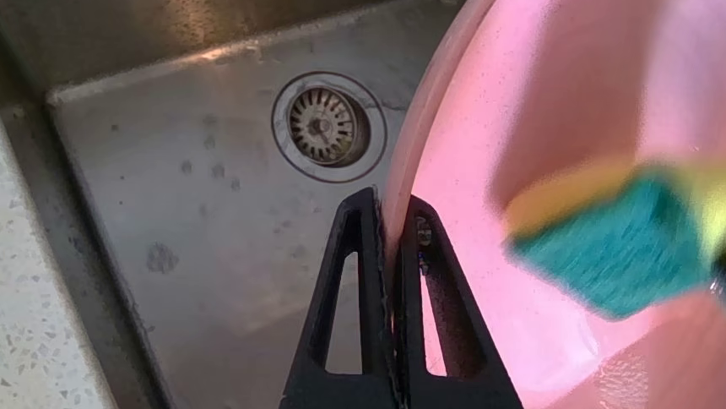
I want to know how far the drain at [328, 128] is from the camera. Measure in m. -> 0.542 meters
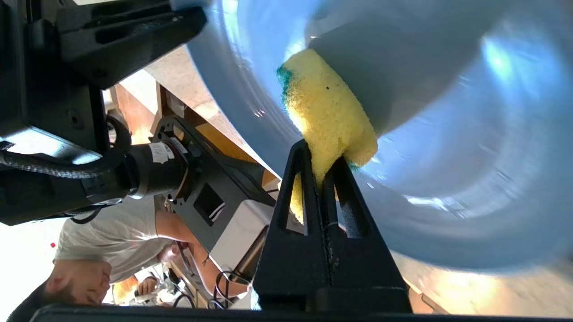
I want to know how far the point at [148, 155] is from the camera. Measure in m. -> 0.436 meters
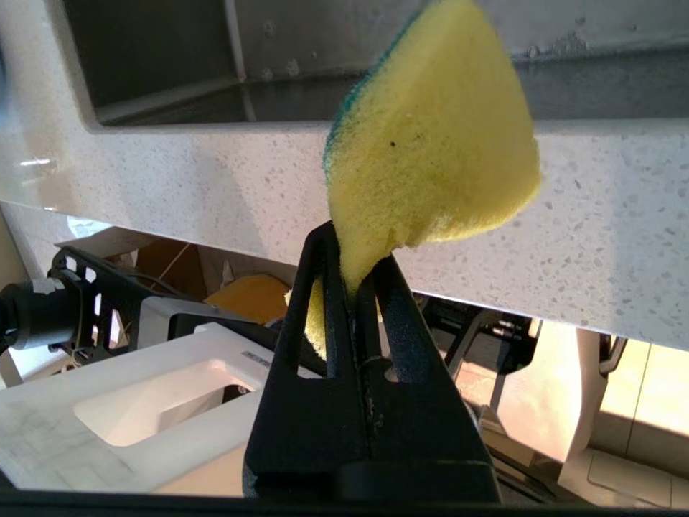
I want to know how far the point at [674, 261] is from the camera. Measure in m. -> 0.215 meters
